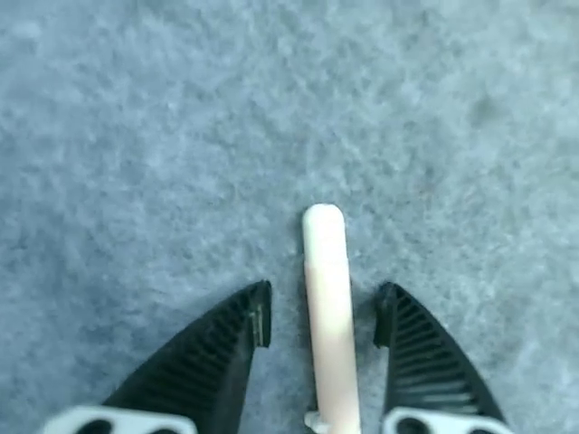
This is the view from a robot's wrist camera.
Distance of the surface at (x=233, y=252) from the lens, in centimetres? Roughly 12.8 centimetres from the viewpoint.
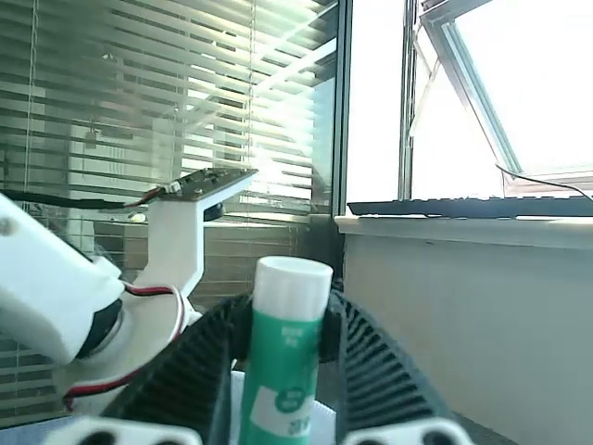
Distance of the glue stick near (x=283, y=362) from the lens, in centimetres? Roughly 11.4 centimetres from the viewpoint.
